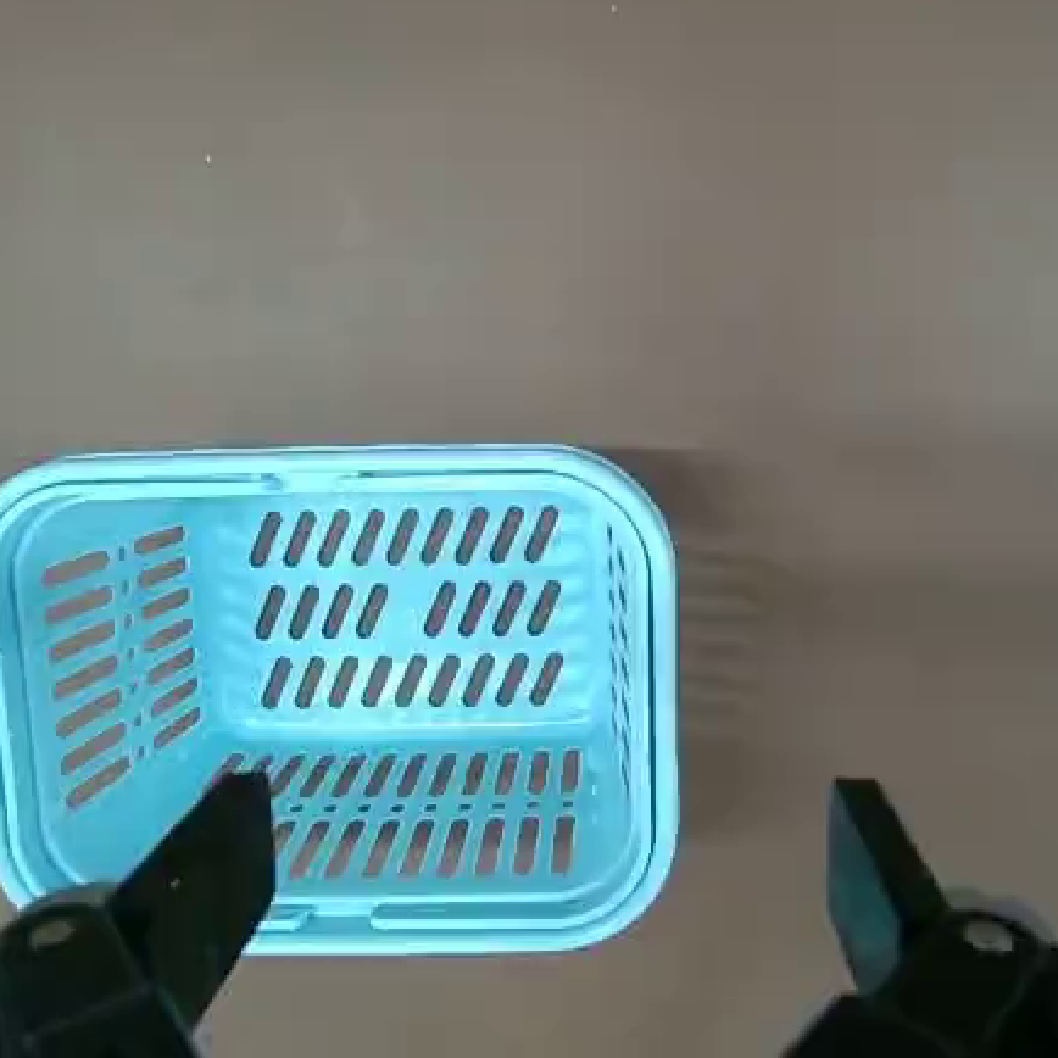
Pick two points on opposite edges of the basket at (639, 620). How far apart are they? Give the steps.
Physical size ≈ 23.8 cm
Opposite edges: (316, 449), (316, 954)
Size in the image = 954 - 449 = 505 px
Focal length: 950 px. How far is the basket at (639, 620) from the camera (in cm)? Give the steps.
Depth = focal length · physical size / size in the image = 950 · 23.8 / 505 = 44.8 cm
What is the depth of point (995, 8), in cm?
54.7
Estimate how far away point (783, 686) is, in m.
0.60
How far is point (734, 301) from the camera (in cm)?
57.3
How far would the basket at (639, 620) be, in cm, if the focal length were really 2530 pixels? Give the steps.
Depth = focal length · physical size / size in the image = 2530 · 23.8 / 505 = 119.2 cm
